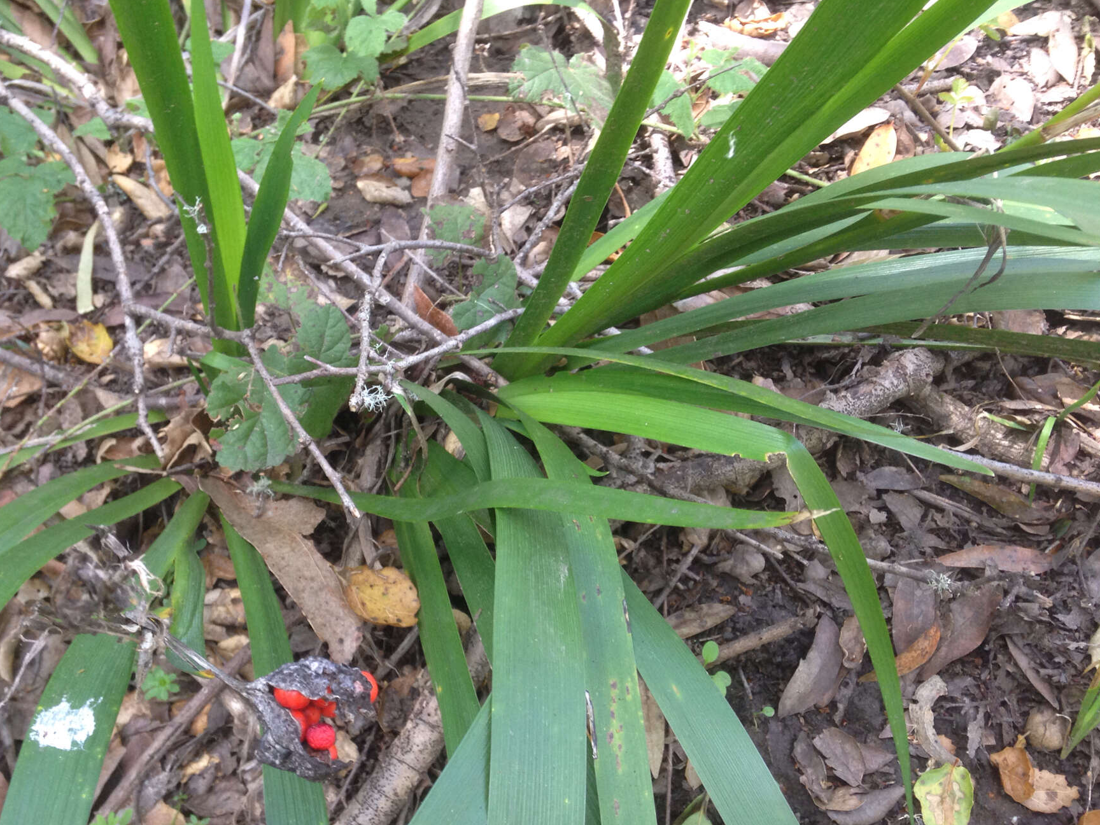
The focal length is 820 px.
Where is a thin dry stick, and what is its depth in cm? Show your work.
Location: (298, 427)
Edges: (242, 336), (357, 517)
Apparent size = sqrt((357 - 242)^2 + (517 - 336)^2) = 214 px
True size: about 9.1 cm
Distance from the camera = focal length * true size / apparent size = 820 * 9.1 / 214 = 34.9 cm
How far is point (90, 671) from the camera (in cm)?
35.3
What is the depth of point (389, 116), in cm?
59.7
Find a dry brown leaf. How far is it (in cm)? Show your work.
Location: (295, 563)
Edges: (218, 478), (358, 646)
Apparent size = sqrt((358 - 218)^2 + (646 - 478)^2) = 219 px
True size: about 11.3 cm
Distance from the camera = focal length * true size / apparent size = 820 * 11.3 / 219 = 42.3 cm
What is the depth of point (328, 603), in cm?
41.5
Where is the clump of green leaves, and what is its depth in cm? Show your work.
Location: (258, 403)
Edges: (229, 468), (331, 304)
Apparent size = sqrt((331 - 229)^2 + (468 - 304)^2) = 193 px
True size: about 9.0 cm
Distance from the camera = focal length * true size / apparent size = 820 * 9.0 / 193 = 38.2 cm
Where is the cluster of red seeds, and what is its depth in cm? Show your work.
Location: (316, 717)
Edges: (295, 719), (376, 698)
Apparent size = sqrt((376 - 295)^2 + (719 - 698)^2) = 84 px
True size: about 3.3 cm
Distance from the camera = focal length * true size / apparent size = 820 * 3.3 / 84 = 32.2 cm
